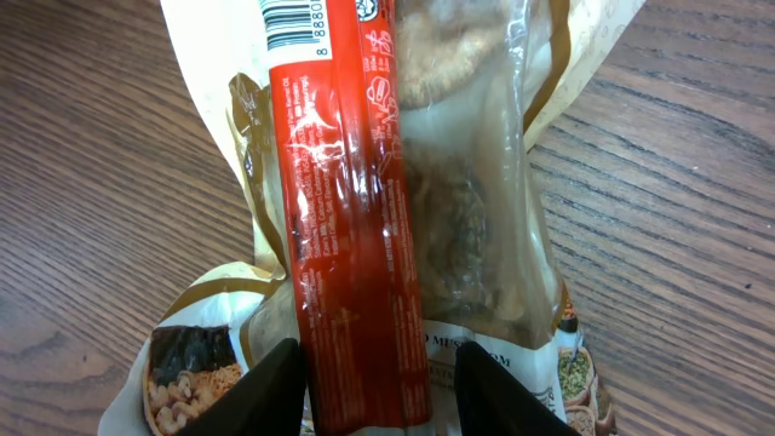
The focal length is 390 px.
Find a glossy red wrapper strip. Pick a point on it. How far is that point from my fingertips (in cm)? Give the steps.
Where the fingertips would meet: pixel (383, 360), depth ≈ 9.5 cm
Glossy red wrapper strip: pixel (334, 107), depth ≈ 8.7 cm
Ahead = object depth - fingertip depth = 8.7 - 9.5 = -0.8 cm
Right of the fingertips ≈ -1.1 cm
Down from the fingertips ≈ -5.9 cm
Straight-line distance = sqrt(ahead^2 + right^2 + down^2) = sqrt((-0.8)^2 + (-1.1)^2 + (-5.9)^2) = 6.1 cm
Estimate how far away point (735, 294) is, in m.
0.11
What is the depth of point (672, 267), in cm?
11.2
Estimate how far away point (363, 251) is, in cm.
8.7
